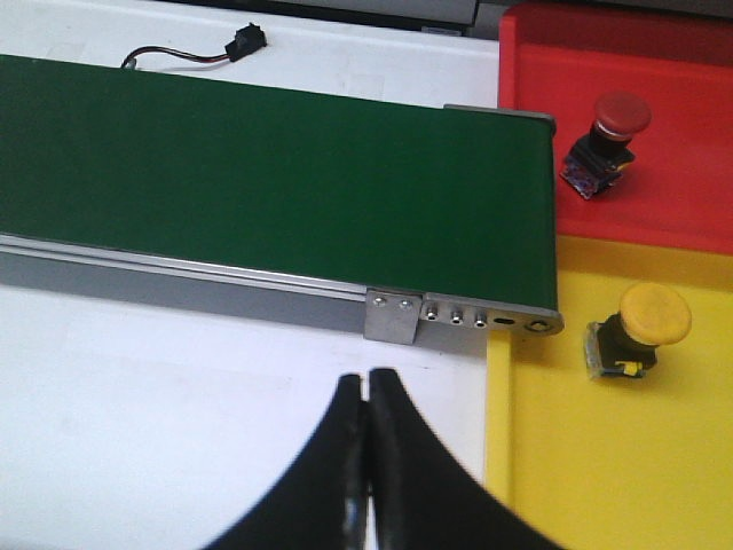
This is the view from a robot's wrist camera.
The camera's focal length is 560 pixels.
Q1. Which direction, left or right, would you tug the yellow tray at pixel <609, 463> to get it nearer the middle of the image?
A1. left

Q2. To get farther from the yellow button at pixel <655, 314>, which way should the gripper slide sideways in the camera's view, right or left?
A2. left

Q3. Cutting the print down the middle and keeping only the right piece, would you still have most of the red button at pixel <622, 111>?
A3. yes

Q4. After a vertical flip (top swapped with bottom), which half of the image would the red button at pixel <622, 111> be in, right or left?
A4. right

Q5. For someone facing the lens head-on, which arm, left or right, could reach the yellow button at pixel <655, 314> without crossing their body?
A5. left

